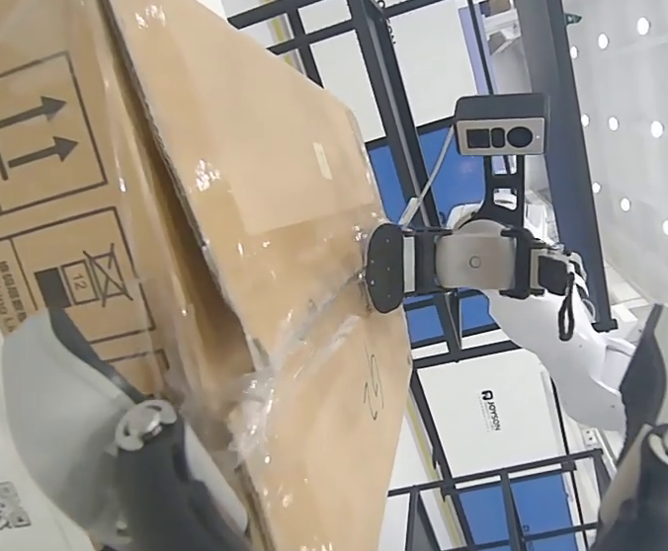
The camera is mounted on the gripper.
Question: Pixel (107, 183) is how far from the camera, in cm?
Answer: 12.6

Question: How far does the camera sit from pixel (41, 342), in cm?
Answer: 9.2

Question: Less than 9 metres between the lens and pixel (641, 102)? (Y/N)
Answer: Y.

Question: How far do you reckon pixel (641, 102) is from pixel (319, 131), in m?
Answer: 5.648

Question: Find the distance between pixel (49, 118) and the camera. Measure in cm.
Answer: 12.5

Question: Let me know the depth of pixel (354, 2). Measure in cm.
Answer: 84.2

